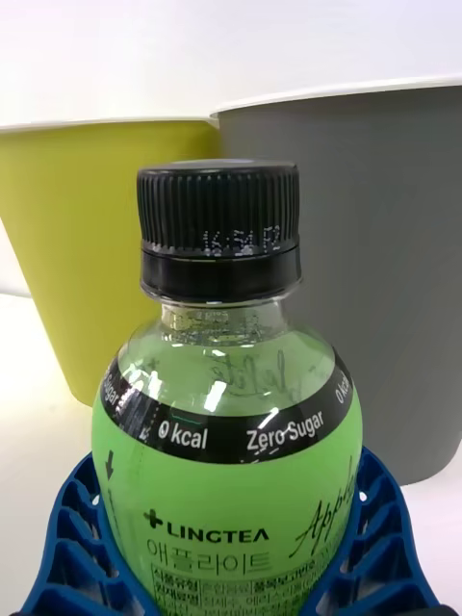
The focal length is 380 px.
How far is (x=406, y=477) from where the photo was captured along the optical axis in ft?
0.81

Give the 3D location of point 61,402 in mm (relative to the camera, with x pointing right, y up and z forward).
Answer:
(-154, -86, 350)

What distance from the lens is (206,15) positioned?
1.090ft

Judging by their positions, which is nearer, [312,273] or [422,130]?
[422,130]

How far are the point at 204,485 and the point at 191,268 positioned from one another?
4.3 cm

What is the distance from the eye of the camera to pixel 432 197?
154mm

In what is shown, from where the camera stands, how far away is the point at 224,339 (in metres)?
0.08

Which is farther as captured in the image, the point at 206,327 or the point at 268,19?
the point at 268,19

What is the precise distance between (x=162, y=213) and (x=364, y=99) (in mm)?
110

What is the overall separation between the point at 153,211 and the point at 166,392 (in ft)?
0.12

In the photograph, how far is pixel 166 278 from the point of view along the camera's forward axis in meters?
0.08

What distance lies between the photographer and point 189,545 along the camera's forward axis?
0.256ft

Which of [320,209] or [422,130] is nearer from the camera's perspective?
[422,130]

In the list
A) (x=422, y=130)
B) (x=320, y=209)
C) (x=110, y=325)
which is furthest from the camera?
(x=110, y=325)

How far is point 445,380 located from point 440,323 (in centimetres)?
4.1

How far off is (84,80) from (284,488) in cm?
46.7

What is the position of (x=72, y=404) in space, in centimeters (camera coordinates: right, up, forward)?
(-14.2, -8.7, 34.6)

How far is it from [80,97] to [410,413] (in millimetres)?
446

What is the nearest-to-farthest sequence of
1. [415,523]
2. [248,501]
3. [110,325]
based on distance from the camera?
[248,501] → [415,523] → [110,325]

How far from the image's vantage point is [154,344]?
88mm

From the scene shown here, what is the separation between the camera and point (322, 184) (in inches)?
6.47

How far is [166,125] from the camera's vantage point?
240 millimetres

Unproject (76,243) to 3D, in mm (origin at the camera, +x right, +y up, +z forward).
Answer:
(-102, 45, 256)
